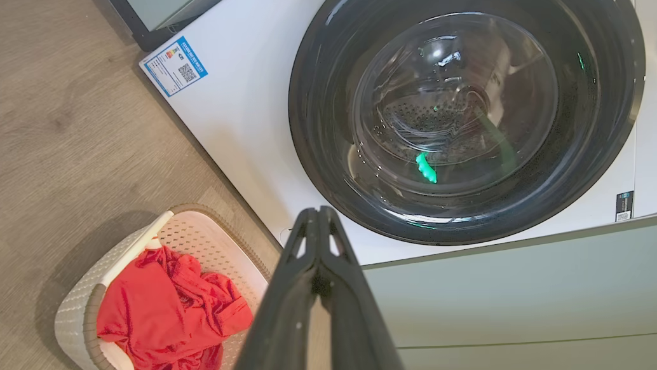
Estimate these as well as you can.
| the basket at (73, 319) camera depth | 0.319 meters. |
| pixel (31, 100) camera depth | 0.409 meters. |
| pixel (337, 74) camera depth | 0.450 meters. |
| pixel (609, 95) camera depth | 0.377 meters. |
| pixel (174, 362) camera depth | 0.444 meters. |
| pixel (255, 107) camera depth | 0.534 meters. |
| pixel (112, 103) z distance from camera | 0.511 meters. |
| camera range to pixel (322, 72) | 0.443 meters. |
